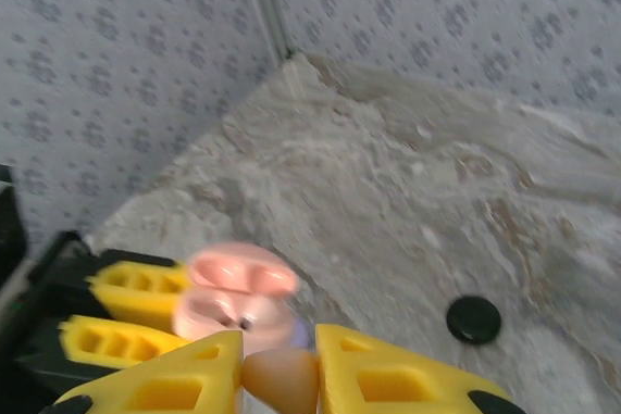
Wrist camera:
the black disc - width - 49 millimetres
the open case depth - 176 millimetres
